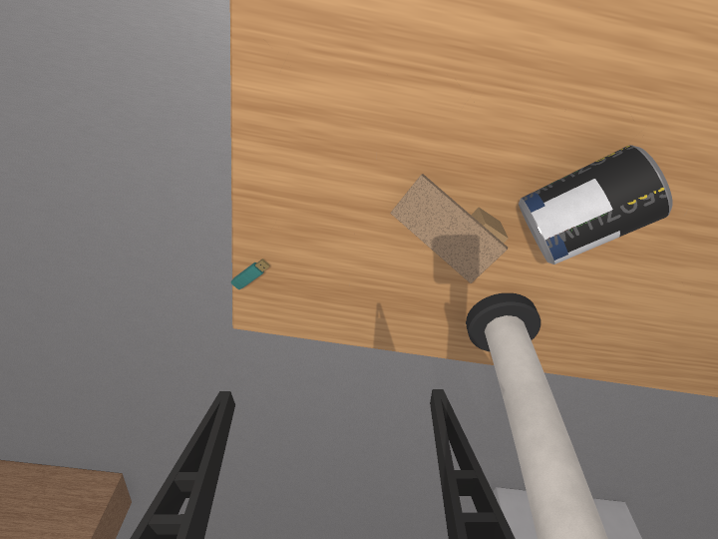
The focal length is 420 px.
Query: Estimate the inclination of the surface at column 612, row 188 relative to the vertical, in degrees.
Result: 42 deg.
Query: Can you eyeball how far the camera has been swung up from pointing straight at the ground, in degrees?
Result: 37 deg.
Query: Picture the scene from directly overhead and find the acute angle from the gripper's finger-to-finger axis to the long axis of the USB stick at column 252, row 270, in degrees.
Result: 38 deg.
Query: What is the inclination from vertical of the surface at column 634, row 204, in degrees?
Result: 75 deg.
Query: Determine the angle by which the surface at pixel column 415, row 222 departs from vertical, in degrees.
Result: 65 deg.
